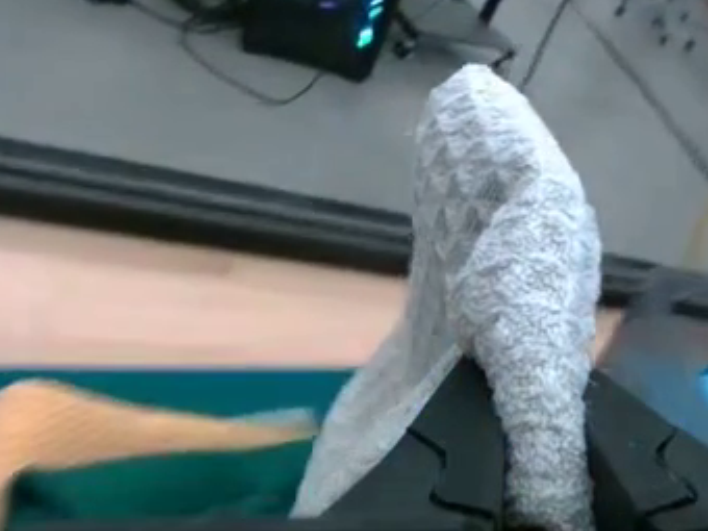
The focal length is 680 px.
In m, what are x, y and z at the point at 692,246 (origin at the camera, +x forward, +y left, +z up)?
(2.329, -1.244, 0.068)

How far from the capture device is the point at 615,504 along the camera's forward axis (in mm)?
63

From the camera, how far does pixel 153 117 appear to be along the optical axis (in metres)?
1.878

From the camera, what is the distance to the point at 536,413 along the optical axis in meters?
0.077

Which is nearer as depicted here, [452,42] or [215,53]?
[215,53]

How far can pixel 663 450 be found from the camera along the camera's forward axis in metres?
0.066

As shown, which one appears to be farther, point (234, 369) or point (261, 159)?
point (261, 159)

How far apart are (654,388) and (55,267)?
27.9 cm

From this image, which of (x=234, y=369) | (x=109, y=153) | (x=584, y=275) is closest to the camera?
(x=584, y=275)

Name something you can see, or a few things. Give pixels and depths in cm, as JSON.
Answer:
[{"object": "pale grey cloth", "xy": [498, 265], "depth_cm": 9.3}]

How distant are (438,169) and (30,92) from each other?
6.231ft

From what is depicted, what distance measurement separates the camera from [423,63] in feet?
8.998

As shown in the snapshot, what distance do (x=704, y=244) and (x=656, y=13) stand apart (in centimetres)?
264.8

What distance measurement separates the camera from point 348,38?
2.342 metres

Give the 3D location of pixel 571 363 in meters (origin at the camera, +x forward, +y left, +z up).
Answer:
(0.083, -0.028, -0.012)

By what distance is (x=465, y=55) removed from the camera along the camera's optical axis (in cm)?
296.8

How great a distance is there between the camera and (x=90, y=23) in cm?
211.6

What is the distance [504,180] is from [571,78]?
335.1 cm
